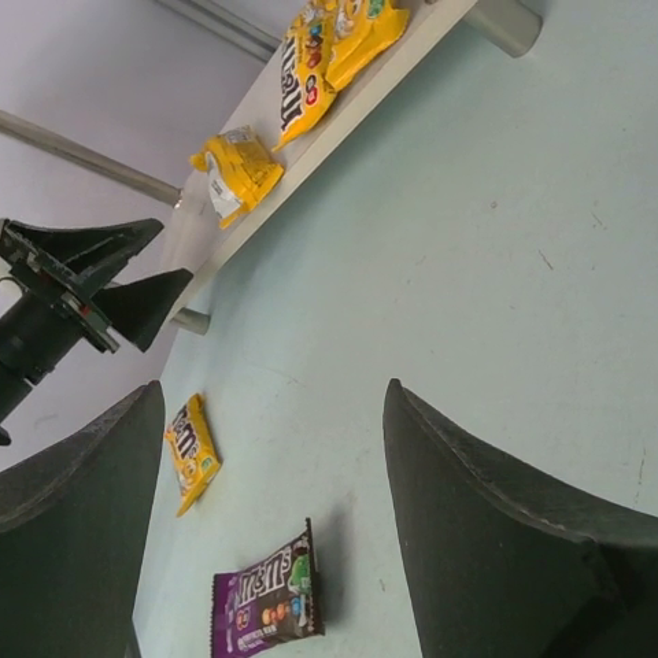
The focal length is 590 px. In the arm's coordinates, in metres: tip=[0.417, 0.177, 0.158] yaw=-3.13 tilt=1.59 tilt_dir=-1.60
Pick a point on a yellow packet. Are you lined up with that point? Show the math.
Yellow packet: pixel (241, 170)
Where the gripper would land if lowered straight down: (629, 519)
Error right in the picture ≈ -0.132 m
Error up in the picture ≈ 0.308 m
Picture right, in the arm's axes = (cos(yaw), sin(yaw)) = (cos(-3.13), sin(-3.13)) = (-1.000, -0.012)
Picture up, in the arm's axes = (-sin(yaw), cos(yaw)) = (0.012, -1.000)
Move = error right * picture right + error up * picture up = -0.132 * (-1.000, -0.012) + 0.308 * (0.012, -1.000) = (0.136, -0.306) m
Goal = tip + move = (0.417, 0.177) + (0.136, -0.306) = (0.553, -0.129) m
Distance to move = sqrt(0.136^2 + (-0.306)^2) = 0.335 m
Lined up (within 0.02 m)? 0.335 >= 0.02, so no
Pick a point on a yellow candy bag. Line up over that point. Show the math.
Yellow candy bag: pixel (307, 92)
Where the gripper would land if lowered straight down: (629, 519)
Error right in the picture ≈ -0.049 m
Error up in the picture ≈ 0.296 m
Picture right, in the arm's axes = (cos(yaw), sin(yaw)) = (cos(-3.13), sin(-3.13)) = (-1.000, -0.012)
Picture up, in the arm's axes = (-sin(yaw), cos(yaw)) = (0.012, -1.000)
Move = error right * picture right + error up * picture up = -0.049 * (-1.000, -0.012) + 0.296 * (0.012, -1.000) = (0.053, -0.295) m
Goal = tip + move = (0.417, 0.177) + (0.053, -0.295) = (0.470, -0.118) m
Distance to move = sqrt(0.053^2 + (-0.295)^2) = 0.300 m
Lined up already (within 0.02 m)? 0.300 >= 0.02, so no
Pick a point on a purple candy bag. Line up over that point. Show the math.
Purple candy bag: pixel (266, 616)
Where the gripper would land if lowered straight down: (629, 519)
Error right in the picture ≈ -0.228 m
Error up in the picture ≈ 0.020 m (measured parallel to the ground, though from here the point appears below the landing spot)
Picture right, in the arm's axes = (cos(yaw), sin(yaw)) = (cos(-3.13), sin(-3.13)) = (-1.000, -0.012)
Picture up, in the arm's axes = (-sin(yaw), cos(yaw)) = (0.012, -1.000)
Move = error right * picture right + error up * picture up = -0.228 * (-1.000, -0.012) + 0.020 * (0.012, -1.000) = (0.228, -0.017) m
Goal = tip + move = (0.417, 0.177) + (0.228, -0.017) = (0.645, 0.160) m
Distance to move = sqrt(0.228^2 + (-0.017)^2) = 0.229 m
Lined up already (within 0.02 m)? 0.229 >= 0.02, so no
